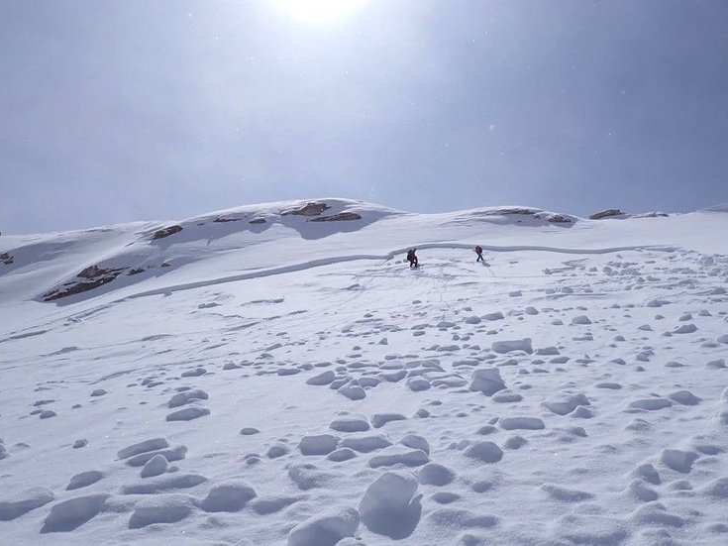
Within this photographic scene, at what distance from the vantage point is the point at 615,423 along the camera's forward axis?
396cm

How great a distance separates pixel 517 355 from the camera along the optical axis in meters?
6.60

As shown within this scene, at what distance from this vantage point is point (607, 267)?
17619 millimetres

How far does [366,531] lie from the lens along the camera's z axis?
9.24 ft

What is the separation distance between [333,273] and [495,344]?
56.3ft

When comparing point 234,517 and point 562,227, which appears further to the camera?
point 562,227

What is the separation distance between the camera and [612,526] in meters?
2.58

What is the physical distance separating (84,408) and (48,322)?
16154 mm

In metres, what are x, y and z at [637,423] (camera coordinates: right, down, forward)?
(2.29, 1.26, 3.85)

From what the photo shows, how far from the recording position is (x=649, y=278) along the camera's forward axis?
13.3 meters

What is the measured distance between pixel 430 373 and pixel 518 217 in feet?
152

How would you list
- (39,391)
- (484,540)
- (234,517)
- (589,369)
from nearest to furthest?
1. (484,540)
2. (234,517)
3. (589,369)
4. (39,391)

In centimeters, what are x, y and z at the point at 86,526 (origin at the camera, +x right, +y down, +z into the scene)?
(-178, 163, 321)

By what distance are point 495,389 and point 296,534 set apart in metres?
3.02

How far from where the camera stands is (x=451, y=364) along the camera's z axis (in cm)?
647

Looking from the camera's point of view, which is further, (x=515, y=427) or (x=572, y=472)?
(x=515, y=427)

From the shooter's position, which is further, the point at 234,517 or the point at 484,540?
the point at 234,517

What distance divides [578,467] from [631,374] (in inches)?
98.2

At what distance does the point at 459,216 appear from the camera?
167 feet

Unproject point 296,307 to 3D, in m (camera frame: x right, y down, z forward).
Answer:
(-2.11, 1.11, 15.40)

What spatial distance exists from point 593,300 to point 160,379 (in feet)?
29.5

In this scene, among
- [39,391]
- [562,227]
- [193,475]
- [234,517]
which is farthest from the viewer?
[562,227]

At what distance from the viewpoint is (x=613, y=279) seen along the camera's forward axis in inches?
556
